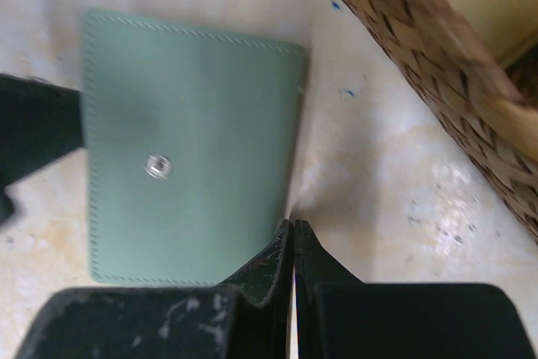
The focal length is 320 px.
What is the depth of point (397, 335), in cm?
3.1
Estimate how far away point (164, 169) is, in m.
0.12
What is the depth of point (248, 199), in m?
0.13
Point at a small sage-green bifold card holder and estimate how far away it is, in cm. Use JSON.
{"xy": [191, 86], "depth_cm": 12.0}
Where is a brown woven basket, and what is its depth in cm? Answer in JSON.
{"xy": [515, 131], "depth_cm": 5.7}
